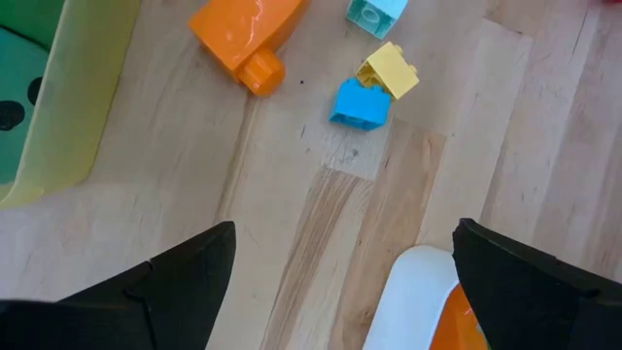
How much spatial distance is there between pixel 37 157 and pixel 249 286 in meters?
0.141

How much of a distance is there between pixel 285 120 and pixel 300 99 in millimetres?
18

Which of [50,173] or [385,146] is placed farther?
[385,146]

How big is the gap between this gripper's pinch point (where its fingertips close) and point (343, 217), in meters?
0.116

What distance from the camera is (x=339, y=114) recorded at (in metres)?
0.194

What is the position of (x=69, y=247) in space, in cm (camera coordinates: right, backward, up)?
(-16.2, -20.6, -4.6)

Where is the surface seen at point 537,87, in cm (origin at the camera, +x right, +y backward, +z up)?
(17.1, -23.7, 6.8)

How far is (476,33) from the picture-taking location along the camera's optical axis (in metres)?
0.231

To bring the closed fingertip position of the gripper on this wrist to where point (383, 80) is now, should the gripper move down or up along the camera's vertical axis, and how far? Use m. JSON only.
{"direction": "up", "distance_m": 0.079}

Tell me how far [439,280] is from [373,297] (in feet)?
0.251

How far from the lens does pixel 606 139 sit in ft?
0.800

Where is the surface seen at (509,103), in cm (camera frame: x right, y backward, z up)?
(14.8, -23.5, 5.6)

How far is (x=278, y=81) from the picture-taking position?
0.200 meters

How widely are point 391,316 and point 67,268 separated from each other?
0.711ft

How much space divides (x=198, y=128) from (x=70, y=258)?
0.395 feet

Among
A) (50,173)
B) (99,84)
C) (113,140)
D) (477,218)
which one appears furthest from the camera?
(477,218)

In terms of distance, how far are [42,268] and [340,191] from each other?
8.07 inches

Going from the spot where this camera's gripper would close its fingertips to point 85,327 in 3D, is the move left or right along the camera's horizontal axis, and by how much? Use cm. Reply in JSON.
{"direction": "left", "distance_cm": 4.4}

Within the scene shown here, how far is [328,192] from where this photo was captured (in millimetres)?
223

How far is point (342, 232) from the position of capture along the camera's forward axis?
225 mm

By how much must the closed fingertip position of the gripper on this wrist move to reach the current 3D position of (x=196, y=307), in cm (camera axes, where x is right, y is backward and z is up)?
(-3.9, 3.1, -1.4)

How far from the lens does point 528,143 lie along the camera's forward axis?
0.238 metres

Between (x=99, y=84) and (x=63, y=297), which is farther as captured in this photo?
(x=63, y=297)

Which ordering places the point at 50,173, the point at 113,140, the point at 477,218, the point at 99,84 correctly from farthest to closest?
the point at 477,218
the point at 113,140
the point at 99,84
the point at 50,173

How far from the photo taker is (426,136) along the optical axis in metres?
0.229

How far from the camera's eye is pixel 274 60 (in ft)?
0.630

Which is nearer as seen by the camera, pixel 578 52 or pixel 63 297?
pixel 63 297
